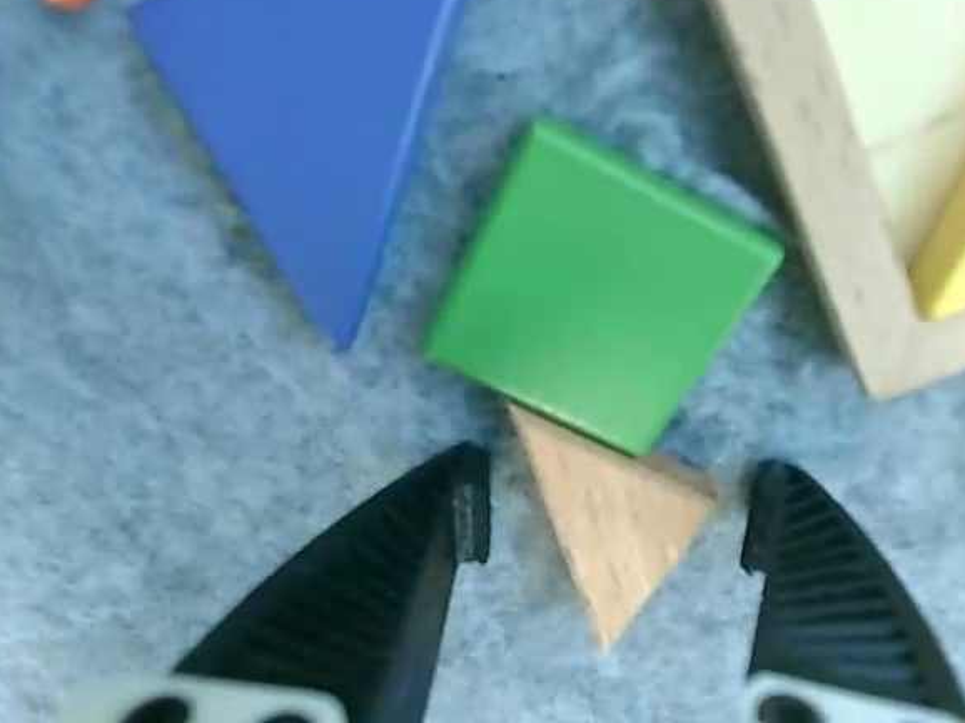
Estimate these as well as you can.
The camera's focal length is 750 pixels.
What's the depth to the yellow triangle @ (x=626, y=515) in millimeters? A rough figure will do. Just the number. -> 109
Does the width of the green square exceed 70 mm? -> no
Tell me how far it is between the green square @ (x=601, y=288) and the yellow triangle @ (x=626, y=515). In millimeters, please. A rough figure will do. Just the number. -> 35
